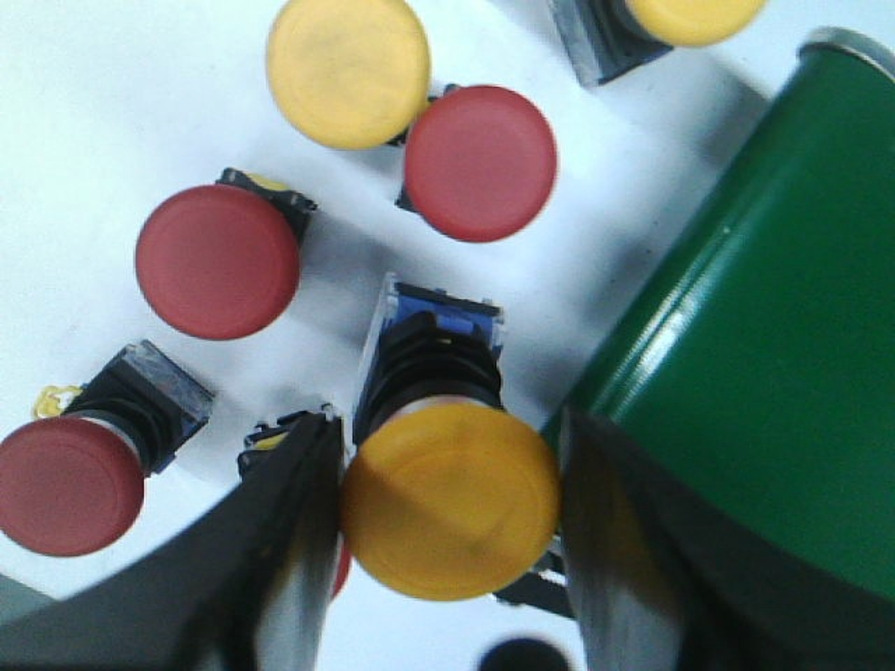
To get the red button @ (480, 168) onto the yellow button @ (346, 59), is the required image direction down or up?
Up
Please say whether the red button @ (480, 168) is narrow enough for gripper fingers that open to 2 cm. Answer yes or no.
No
